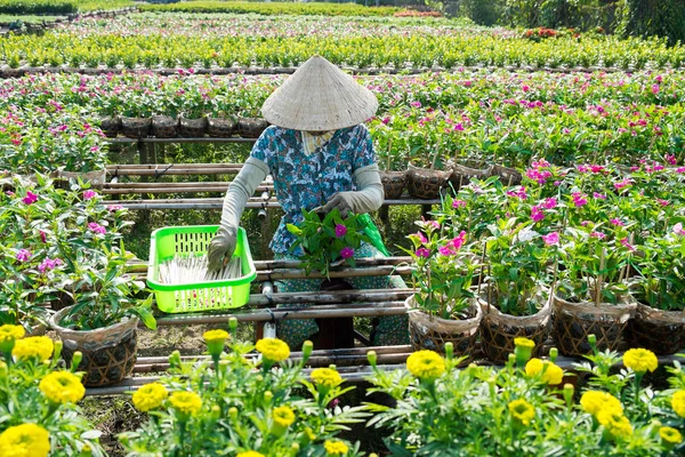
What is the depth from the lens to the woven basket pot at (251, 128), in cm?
678.5
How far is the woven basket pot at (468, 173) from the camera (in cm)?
478.9
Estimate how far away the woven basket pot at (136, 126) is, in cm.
662.1
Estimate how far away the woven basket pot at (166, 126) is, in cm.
667.2
